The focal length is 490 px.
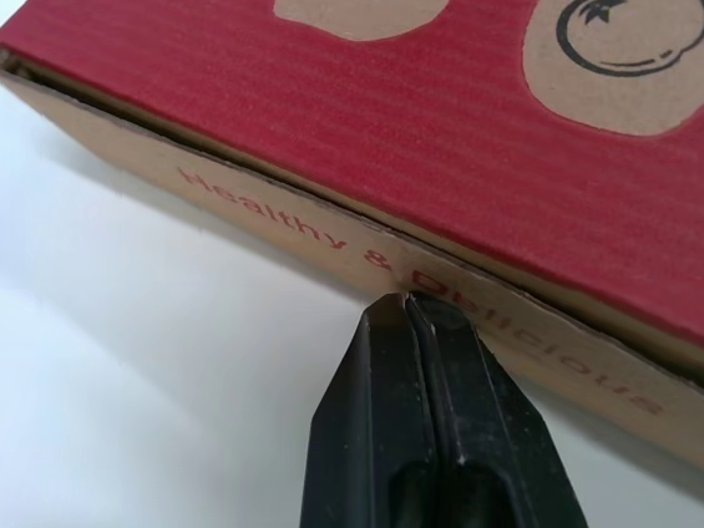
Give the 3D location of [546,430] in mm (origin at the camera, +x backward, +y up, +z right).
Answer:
(-61, -21, 25)

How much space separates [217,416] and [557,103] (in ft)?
0.320

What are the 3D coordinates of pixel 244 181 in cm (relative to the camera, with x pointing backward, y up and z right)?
(-9.1, 1.5, -2.0)

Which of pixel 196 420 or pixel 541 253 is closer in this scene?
pixel 541 253

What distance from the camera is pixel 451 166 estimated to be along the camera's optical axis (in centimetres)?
7.6

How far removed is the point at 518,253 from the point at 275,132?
0.044 m

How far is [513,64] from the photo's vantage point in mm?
81

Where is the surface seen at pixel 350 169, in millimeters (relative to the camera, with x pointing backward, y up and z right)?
(-78, 15, 0)

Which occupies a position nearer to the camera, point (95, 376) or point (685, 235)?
point (685, 235)

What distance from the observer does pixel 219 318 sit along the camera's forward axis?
12.4 centimetres

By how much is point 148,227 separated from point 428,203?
0.294ft

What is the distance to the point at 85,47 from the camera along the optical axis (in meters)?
0.096

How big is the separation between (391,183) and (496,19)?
3.7 cm

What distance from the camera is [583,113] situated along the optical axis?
76 mm

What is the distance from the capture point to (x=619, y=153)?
7.3 cm

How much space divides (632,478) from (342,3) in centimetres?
11.3

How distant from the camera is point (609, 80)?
0.077m

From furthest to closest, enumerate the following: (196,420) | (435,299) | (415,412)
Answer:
1. (196,420)
2. (435,299)
3. (415,412)

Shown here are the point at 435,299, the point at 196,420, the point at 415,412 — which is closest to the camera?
the point at 415,412

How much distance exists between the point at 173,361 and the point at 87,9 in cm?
8.0

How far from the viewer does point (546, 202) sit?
0.072 m

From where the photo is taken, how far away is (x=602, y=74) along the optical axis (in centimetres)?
7.8

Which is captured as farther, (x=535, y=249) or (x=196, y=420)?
(x=196, y=420)
